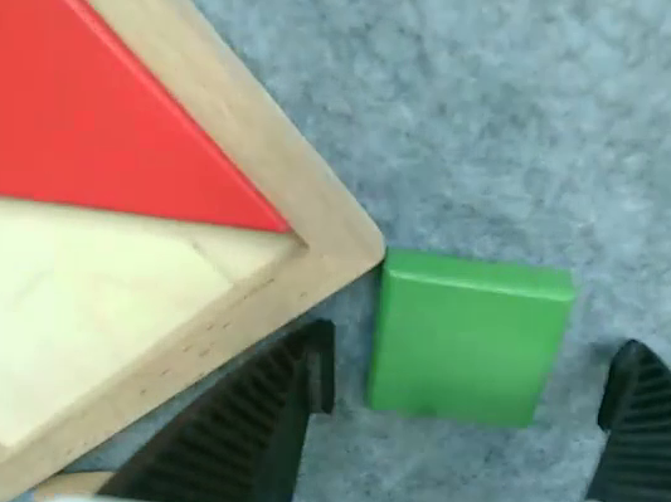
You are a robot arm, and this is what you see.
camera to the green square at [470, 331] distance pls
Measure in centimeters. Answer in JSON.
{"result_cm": 10.9}
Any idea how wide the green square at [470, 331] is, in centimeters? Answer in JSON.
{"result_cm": 3.6}
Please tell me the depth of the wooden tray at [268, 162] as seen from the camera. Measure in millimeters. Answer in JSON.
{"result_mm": 96}
